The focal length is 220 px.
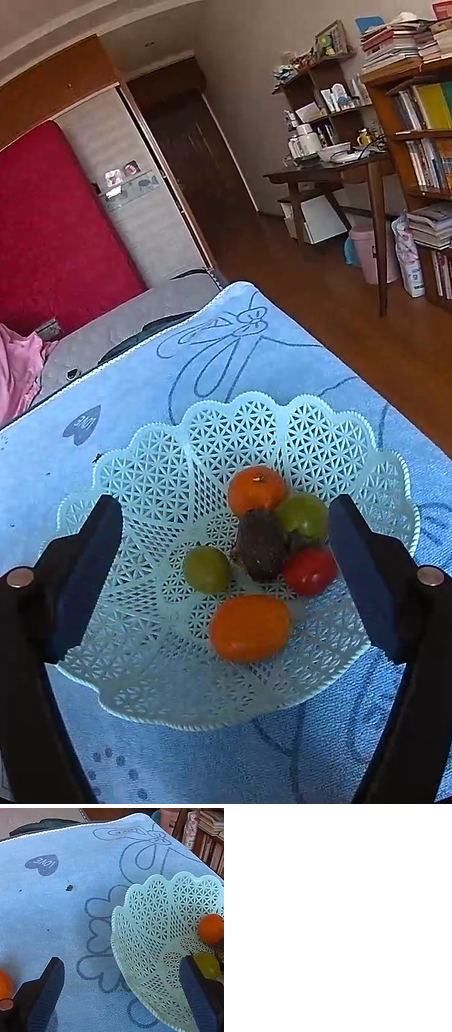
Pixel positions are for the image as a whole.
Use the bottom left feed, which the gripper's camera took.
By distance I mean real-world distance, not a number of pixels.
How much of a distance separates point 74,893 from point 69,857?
0.11 meters

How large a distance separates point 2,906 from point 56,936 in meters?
0.11

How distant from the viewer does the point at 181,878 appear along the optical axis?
0.26 meters

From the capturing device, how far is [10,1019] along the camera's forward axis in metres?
0.07

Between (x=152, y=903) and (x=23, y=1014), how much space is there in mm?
203

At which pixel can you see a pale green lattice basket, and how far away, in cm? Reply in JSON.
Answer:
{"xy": [153, 913], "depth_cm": 25.3}

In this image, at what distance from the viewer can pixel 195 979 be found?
0.09 meters

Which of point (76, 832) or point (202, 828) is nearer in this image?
point (76, 832)

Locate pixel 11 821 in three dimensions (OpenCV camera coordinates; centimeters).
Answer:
(-80.1, -75.4, 150.0)

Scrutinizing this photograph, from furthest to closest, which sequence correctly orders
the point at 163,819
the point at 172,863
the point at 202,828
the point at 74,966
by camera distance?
the point at 163,819, the point at 202,828, the point at 172,863, the point at 74,966

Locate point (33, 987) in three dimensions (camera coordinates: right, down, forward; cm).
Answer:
(-3.3, 2.9, 8.7)

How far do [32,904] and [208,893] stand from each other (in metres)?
0.24

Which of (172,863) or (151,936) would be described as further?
(172,863)

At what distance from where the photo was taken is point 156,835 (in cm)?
47.2

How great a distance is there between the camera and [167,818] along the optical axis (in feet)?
6.51

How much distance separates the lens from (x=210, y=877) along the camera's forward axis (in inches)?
10.43

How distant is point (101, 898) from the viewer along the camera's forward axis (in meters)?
0.31

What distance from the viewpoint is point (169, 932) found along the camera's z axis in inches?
10.16

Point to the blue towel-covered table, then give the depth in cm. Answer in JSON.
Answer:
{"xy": [22, 917], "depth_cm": 28.6}
